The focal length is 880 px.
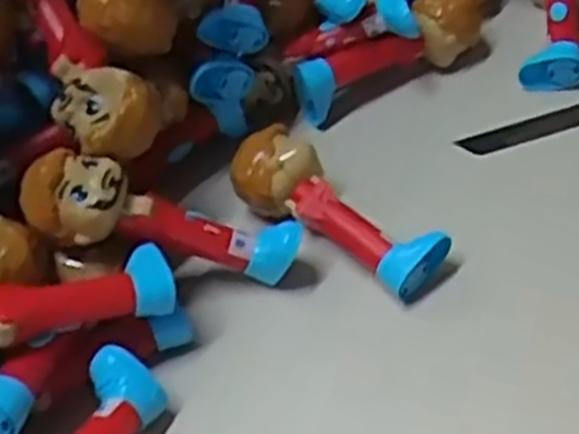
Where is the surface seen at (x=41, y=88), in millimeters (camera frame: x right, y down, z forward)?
(-122, -65, 461)

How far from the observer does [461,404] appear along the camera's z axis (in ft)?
1.427

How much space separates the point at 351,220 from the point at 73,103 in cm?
14.2

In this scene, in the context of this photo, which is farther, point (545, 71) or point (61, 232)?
point (545, 71)

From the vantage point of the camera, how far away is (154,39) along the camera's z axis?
1.486 feet

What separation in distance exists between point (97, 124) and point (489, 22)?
279 millimetres

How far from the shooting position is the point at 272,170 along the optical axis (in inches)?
17.95

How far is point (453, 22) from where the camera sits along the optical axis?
0.521 m

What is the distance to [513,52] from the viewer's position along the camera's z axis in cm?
56.2

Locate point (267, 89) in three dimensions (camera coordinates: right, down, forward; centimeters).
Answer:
(-1.2, -7.5, 52.3)

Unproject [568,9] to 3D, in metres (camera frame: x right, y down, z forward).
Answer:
(0.171, -0.128, 0.523)

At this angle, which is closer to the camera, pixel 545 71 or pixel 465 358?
pixel 465 358

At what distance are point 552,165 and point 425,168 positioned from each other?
76 mm

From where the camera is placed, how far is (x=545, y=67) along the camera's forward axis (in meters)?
0.503

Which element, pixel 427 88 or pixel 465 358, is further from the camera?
pixel 427 88

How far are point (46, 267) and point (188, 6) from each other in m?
0.159

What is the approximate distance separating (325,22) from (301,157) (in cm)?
10.6

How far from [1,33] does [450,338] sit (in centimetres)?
27.0

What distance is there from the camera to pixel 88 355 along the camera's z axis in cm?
41.6

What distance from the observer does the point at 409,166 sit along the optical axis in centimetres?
51.4

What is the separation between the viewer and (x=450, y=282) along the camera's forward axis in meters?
0.437
